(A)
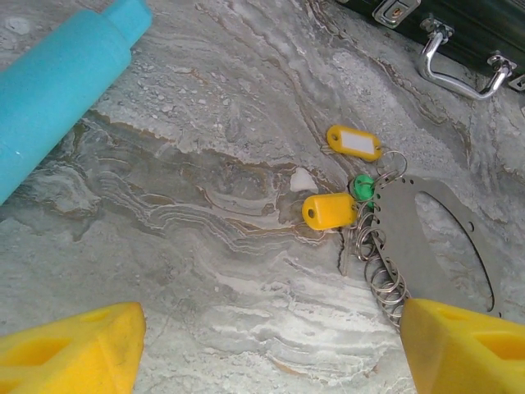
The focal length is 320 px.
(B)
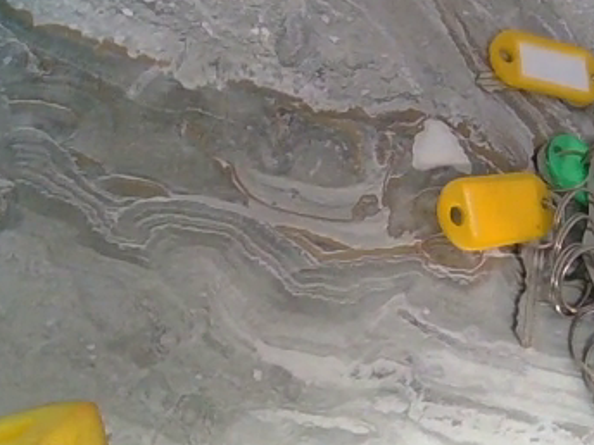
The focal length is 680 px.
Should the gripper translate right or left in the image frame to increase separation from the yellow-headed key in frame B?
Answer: Left.
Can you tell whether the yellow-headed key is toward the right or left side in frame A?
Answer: Right.
